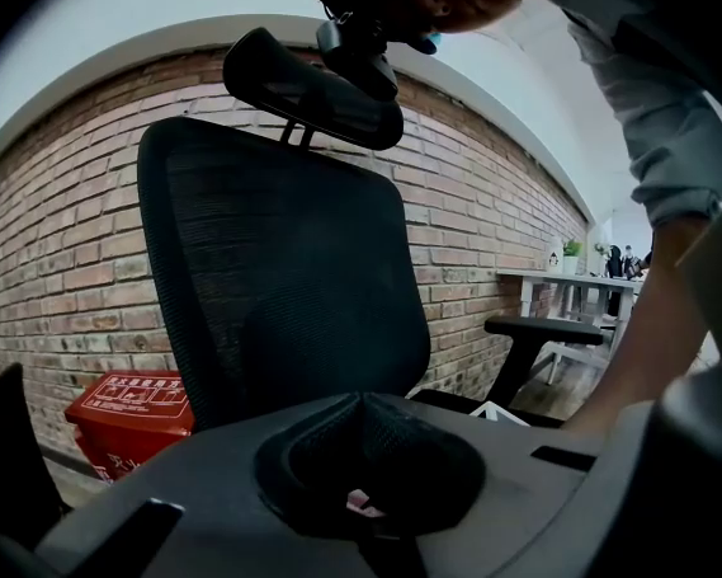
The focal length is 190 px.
Looking at the point at (446, 255) and the point at (315, 203), what sits nearer the lens is the point at (315, 203).
The straight-line distance between the point at (498, 189) and the point at (315, 203) is 36.1 in.
The z-distance from the camera to the point at (406, 147) is 21.6 in.
The point at (440, 163) sits 23.9 in from the camera.
